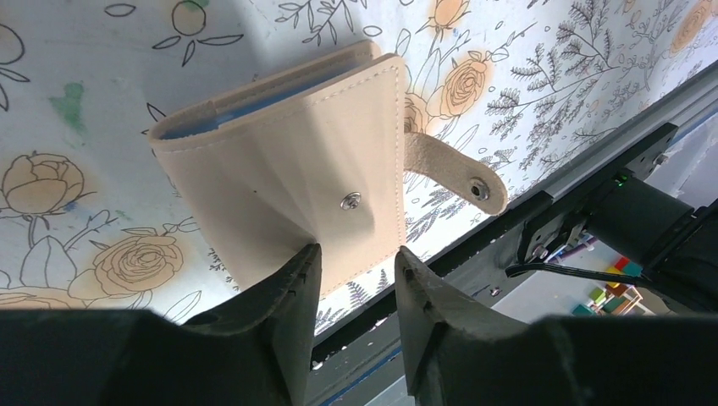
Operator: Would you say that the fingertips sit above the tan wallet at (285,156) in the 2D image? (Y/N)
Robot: N
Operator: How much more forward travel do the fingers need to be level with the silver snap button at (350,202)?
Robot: Approximately 1.0 cm
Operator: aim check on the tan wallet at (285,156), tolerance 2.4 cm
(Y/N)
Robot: N
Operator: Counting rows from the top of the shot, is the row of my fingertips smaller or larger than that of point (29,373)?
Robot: Smaller
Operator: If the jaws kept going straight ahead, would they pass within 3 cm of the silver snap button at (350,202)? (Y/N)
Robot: Y
